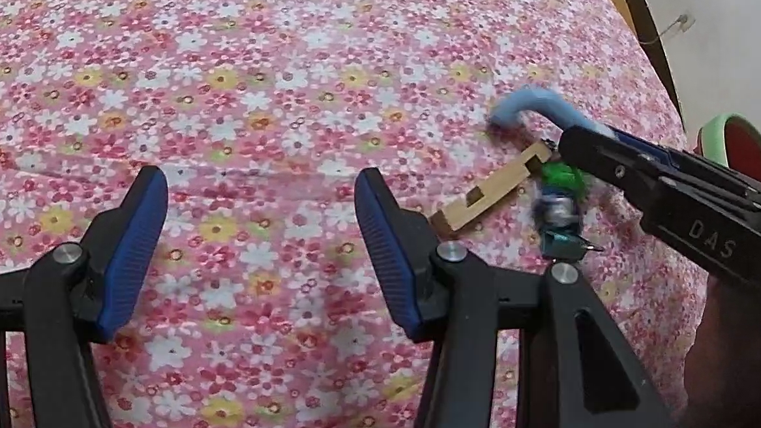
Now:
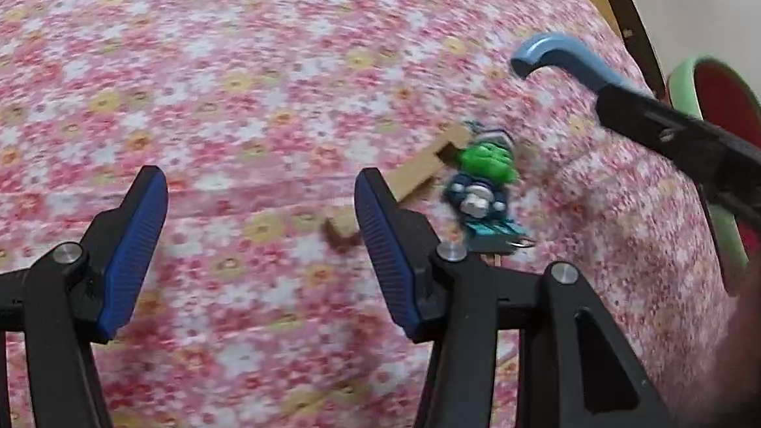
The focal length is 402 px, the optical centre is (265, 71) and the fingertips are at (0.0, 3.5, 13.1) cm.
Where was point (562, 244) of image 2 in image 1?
[612, 260]
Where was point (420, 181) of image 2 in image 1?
[509, 189]
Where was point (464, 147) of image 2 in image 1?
[545, 162]
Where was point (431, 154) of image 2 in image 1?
[520, 165]
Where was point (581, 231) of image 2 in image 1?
[627, 252]
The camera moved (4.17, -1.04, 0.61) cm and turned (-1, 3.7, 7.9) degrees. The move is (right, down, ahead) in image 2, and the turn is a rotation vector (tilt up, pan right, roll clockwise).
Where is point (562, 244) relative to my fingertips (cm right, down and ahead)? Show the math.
In image 1: (612, 260)
Lens distortion: too large to triangulate
Estimated depth: about 13.3 cm
Right of the camera: about 13.5 cm
Down from the camera: about 7.9 cm
From the fingertips = (right, down, depth) - fingertips = (13.5, 7.9, 13.3) - (0.0, 3.5, 13.1) = (13.5, 4.4, 0.2) cm
If I closed now, would that point be between the fingertips? no
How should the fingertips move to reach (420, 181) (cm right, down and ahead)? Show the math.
In image 1: (509, 189)
Lens distortion: too large to triangulate
Estimated depth: about 14.4 cm
Right of the camera: about 6.0 cm
Down from the camera: about 4.3 cm
From the fingertips = (right, down, depth) - fingertips = (6.0, 4.3, 14.4) - (0.0, 3.5, 13.1) = (6.0, 0.8, 1.3) cm
If I closed now, would that point be between the fingertips? no
